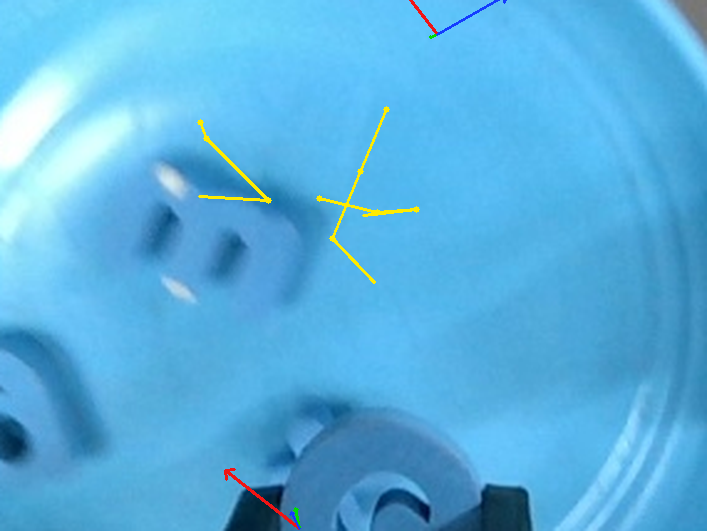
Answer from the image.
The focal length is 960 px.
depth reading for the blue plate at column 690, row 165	0.171 meters.
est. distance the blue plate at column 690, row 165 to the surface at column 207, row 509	0.125 meters.
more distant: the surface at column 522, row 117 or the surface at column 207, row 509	The surface at column 207, row 509.
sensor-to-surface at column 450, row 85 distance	0.180 meters.
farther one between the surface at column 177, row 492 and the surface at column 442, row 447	The surface at column 177, row 492.
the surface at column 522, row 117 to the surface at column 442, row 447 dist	0.066 meters.
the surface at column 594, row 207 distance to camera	0.184 meters.
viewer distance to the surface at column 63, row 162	0.194 meters.
